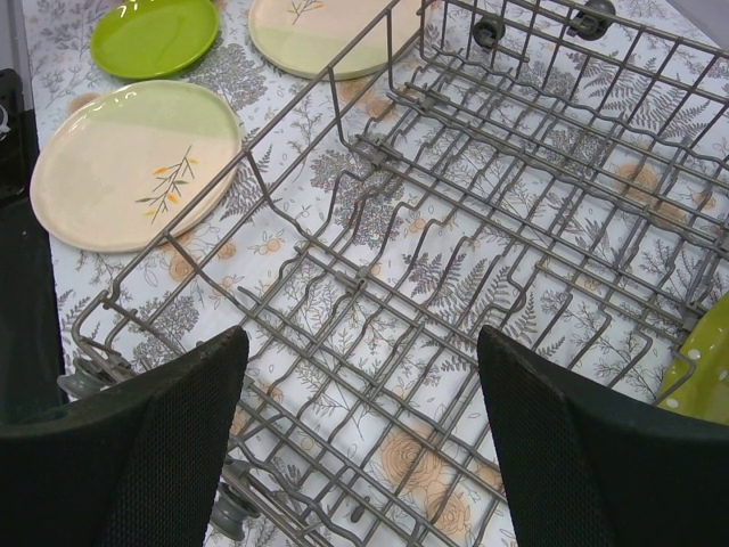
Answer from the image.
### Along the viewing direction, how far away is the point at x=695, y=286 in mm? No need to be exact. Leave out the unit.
348

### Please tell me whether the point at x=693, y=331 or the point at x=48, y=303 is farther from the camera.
point at x=48, y=303

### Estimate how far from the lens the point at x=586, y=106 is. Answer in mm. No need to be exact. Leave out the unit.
420

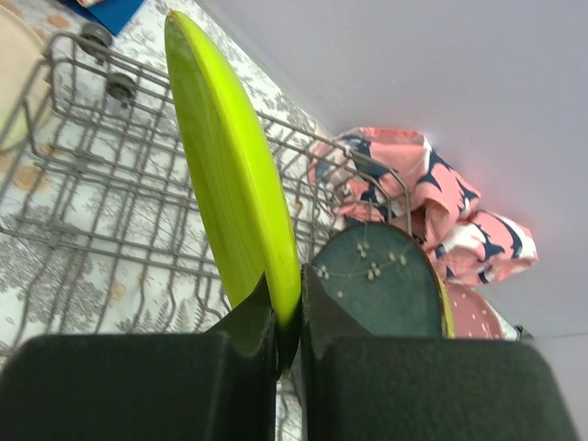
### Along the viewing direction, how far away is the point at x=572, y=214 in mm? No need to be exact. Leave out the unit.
488

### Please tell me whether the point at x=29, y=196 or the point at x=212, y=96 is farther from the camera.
point at x=29, y=196

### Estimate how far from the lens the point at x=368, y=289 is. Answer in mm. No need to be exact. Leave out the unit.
366

